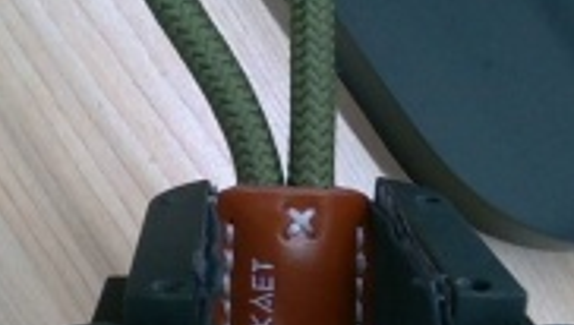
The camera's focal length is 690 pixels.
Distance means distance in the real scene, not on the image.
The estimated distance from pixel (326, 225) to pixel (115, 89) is 16.7 cm.
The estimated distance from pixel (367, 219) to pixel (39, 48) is 18.2 cm.
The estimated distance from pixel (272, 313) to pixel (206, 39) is 3.9 cm.
